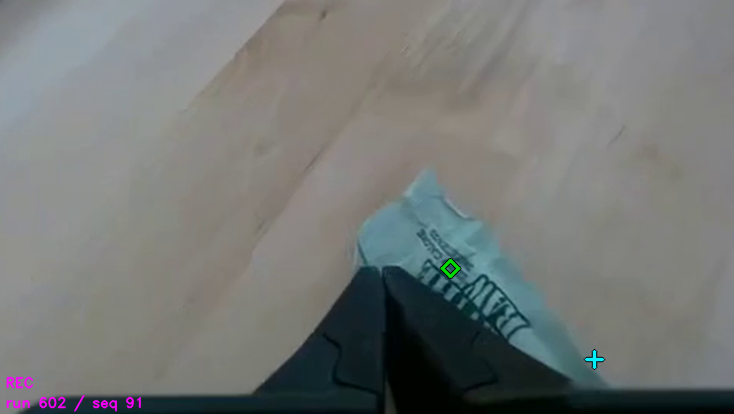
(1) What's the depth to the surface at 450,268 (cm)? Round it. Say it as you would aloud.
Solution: Eleven centimetres.
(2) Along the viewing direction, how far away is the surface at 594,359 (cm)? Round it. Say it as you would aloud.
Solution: Ten centimetres.
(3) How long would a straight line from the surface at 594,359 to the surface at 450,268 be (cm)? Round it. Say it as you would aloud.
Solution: Three centimetres.
